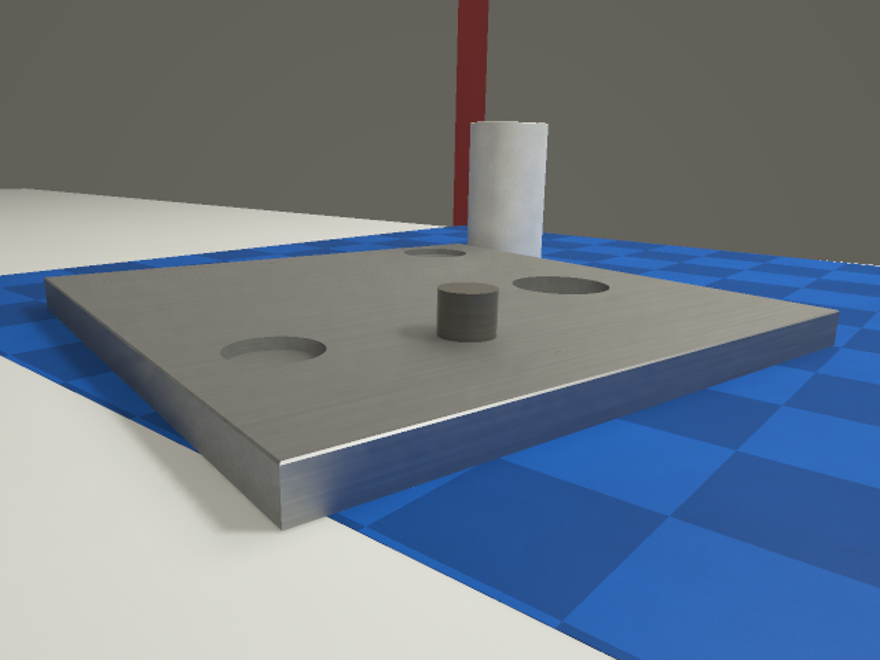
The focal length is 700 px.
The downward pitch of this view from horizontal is 14 deg.
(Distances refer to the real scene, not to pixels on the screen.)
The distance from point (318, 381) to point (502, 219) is 253 mm.
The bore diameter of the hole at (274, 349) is 28 mm.
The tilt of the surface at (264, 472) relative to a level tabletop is 90 deg.
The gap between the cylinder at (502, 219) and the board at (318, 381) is 5 mm.
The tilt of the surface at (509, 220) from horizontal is 90 deg.
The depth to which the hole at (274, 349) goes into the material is 4 mm.
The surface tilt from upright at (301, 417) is 90 deg.
